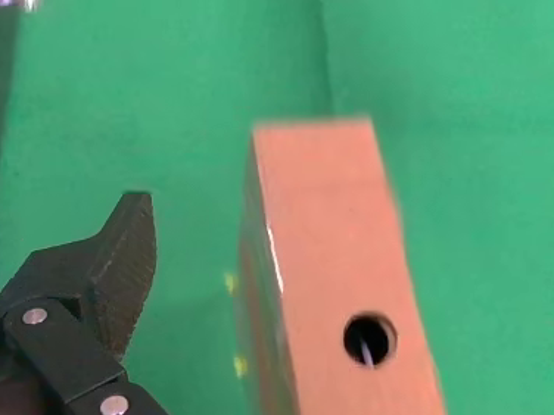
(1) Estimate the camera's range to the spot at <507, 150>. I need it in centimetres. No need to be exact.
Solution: 54cm
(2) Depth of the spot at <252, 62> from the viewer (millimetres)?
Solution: 567mm
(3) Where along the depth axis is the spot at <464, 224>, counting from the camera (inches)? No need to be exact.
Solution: 20in
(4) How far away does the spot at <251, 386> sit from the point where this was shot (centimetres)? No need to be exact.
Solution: 47cm
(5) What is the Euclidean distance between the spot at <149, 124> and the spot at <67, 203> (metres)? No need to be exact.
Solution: 0.09m
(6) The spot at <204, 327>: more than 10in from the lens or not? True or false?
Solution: True
